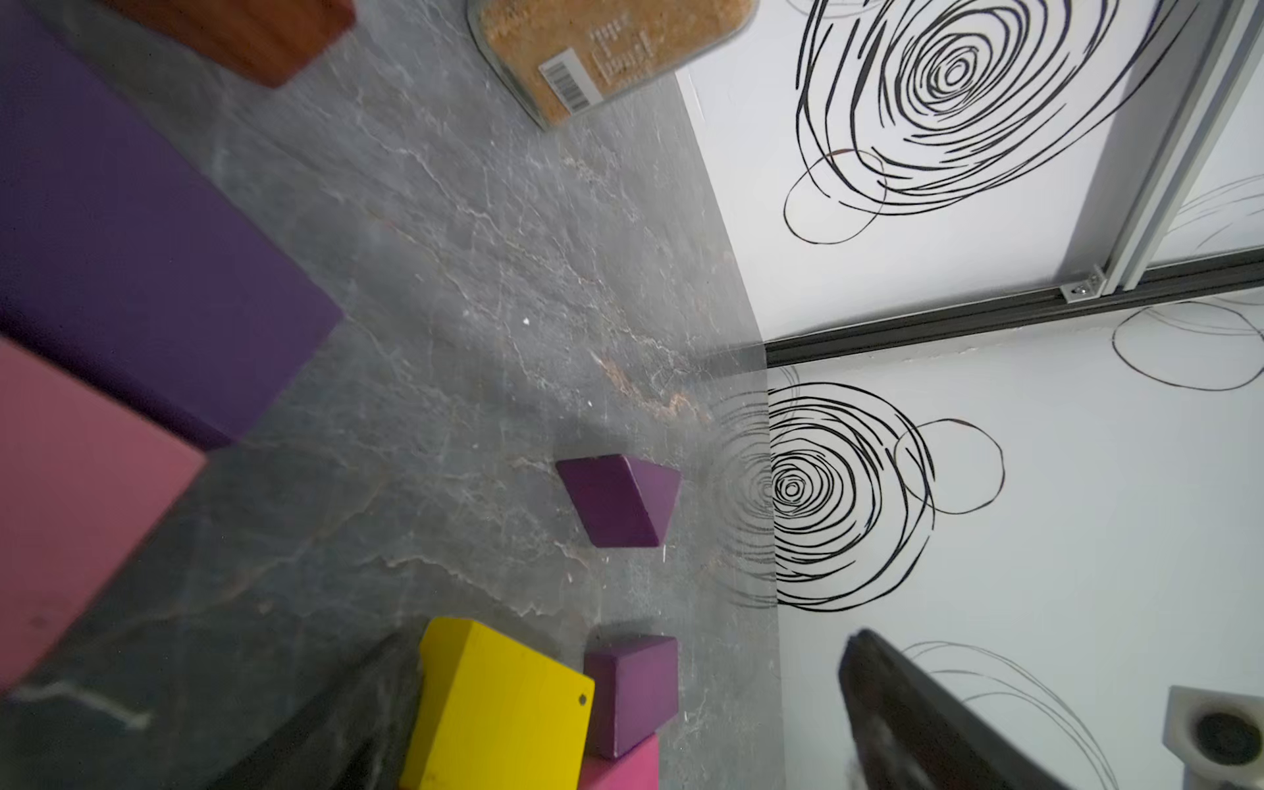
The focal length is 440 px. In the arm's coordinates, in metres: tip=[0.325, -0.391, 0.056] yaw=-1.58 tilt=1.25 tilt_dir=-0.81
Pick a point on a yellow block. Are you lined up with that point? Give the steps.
Yellow block: pixel (502, 717)
Spot straight below the gripper: (503, 634)
Gap right in the image ≈ 0.000 m
Gap up in the image ≈ -0.017 m
Image right, in the arm's axes = (cos(yaw), sin(yaw)) = (cos(-1.58), sin(-1.58)) = (-0.009, -1.000)
Image up, in the arm's axes = (-sin(yaw), cos(yaw)) = (1.000, -0.009)
Move = gap right × image right + gap up × image up = 0.000 × (-0.009, -1.000) + (-0.017) × (1.000, -0.009) = (-0.017, 0.000) m
Goal = tip + move = (0.325, -0.391) + (-0.017, 0.000) = (0.308, -0.391) m
Distance to move = √((-0.017)² + 0.000²) = 0.017 m
Lined up (within 0.02 m)? 0.017 < 0.02, so yes
